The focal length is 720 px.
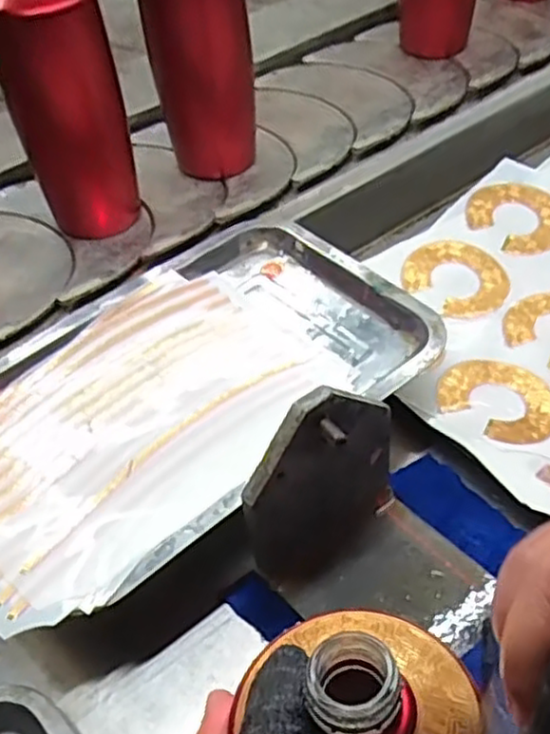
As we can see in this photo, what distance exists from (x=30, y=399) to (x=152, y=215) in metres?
0.250

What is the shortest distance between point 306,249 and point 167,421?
17.7 centimetres

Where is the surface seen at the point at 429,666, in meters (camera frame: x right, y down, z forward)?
(0.047, 0.092, 0.205)

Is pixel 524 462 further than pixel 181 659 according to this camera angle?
Yes

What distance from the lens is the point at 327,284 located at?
536mm

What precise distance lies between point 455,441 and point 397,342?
0.250ft

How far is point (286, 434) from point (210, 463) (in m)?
0.092

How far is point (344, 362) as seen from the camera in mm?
481

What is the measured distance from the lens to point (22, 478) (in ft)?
1.430

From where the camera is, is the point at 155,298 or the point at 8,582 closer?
the point at 8,582

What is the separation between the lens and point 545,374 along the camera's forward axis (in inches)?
20.34

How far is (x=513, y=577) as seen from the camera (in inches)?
6.90

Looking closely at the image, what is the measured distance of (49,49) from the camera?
0.575m

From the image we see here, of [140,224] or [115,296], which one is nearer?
[115,296]

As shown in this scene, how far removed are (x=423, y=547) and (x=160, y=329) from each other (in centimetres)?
23.4

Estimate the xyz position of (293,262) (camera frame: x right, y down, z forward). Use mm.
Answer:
(15, -72, 560)

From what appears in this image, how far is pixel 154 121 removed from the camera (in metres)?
0.773

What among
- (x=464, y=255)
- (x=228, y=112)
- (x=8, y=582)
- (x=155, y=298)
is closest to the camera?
(x=8, y=582)

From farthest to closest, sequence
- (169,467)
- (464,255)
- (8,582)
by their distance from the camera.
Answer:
(464,255), (169,467), (8,582)

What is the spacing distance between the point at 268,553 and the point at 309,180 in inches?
15.28

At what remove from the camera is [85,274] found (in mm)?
609

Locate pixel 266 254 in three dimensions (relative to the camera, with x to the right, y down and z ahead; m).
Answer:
(-0.005, -0.079, 0.572)

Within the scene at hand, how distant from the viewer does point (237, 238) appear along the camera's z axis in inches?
22.83
